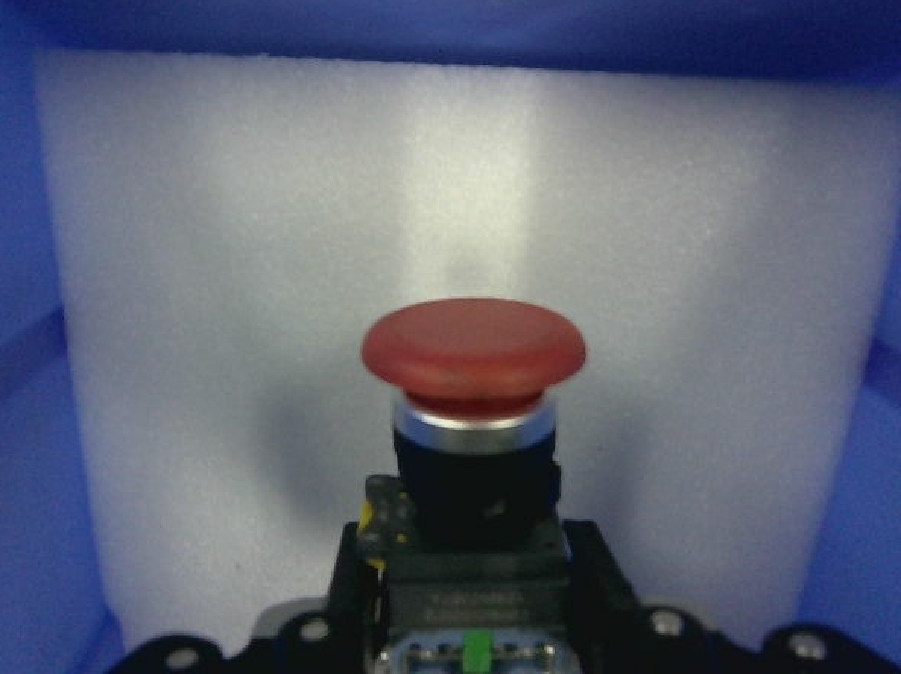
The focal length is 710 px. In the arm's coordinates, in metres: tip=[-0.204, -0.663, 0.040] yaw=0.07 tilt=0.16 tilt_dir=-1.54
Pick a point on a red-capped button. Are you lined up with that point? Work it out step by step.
Red-capped button: pixel (467, 355)
Where the gripper would land: (466, 535)
Gap right in the image ≈ -0.001 m
Gap up in the image ≈ 0.057 m
Image right, in the arm's axes = (cos(yaw), sin(yaw)) = (cos(0.07), sin(0.07)) = (0.998, 0.070)
Image up, in the arm's axes = (-sin(yaw), cos(yaw)) = (-0.070, 0.998)
Move = gap right × image right + gap up × image up = -0.001 × (0.998, 0.070) + 0.057 × (-0.070, 0.998) = (-0.005, 0.057) m
New position = tip + move = (-0.204, -0.663) + (-0.005, 0.057) = (-0.209, -0.606) m
Length of the move = √((-0.005)² + 0.057²) = 0.057 m
Lined up (within 0.02 m)? 0.057 ≥ 0.02, so no
